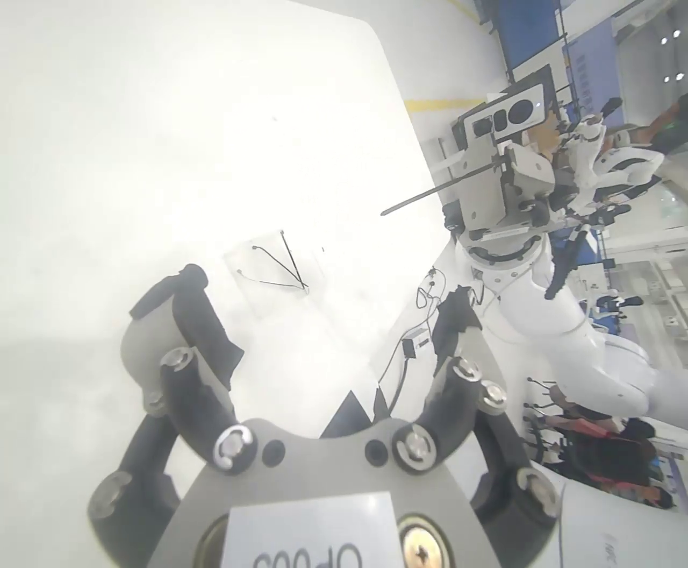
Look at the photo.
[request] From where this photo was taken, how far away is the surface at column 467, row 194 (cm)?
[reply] 17.2cm.
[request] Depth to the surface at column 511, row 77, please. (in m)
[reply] 4.523m.
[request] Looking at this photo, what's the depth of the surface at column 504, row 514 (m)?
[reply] 0.060m.
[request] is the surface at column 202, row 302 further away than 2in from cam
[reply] Yes.
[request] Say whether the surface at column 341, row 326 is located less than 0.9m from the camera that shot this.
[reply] Yes.
